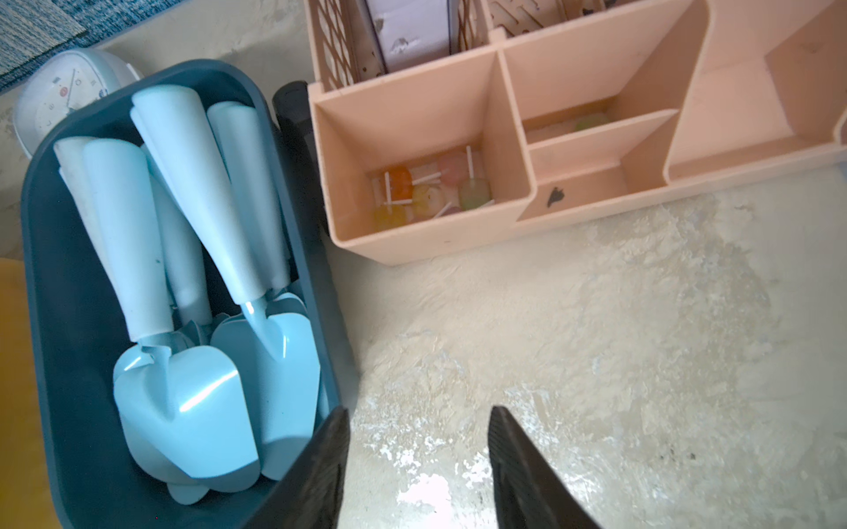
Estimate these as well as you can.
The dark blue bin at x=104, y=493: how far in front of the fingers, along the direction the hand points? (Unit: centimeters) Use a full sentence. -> Along the gripper's pointing direction, the dark blue bin at x=104, y=493 lies ahead of the fingertips by 3.2cm.
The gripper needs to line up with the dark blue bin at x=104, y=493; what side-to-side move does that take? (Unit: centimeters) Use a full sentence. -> Laterally, the dark blue bin at x=104, y=493 lies away from the gripper tips by 18.0cm left.
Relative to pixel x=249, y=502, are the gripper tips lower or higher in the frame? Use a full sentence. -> In the frame, the gripper tips appear higher than pixel x=249, y=502.
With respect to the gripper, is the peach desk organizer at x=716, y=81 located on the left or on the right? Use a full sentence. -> Measured against the claw, the peach desk organizer at x=716, y=81 lies right.
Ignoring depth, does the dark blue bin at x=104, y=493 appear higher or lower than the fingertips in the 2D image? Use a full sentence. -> In the 2D image, the dark blue bin at x=104, y=493 appears lower than the fingertips.
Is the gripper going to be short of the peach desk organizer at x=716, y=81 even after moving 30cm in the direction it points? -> no
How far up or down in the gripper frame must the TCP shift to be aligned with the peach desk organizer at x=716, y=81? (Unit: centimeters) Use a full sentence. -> Looking through the wrist camera, the vertical separation between the gripper's forward line and the peach desk organizer at x=716, y=81 is 9.9cm up.
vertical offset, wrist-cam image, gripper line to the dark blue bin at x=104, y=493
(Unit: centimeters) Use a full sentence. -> In the tool frame, the up-or-down offset from the tool line to the dark blue bin at x=104, y=493 is 9.7cm down.
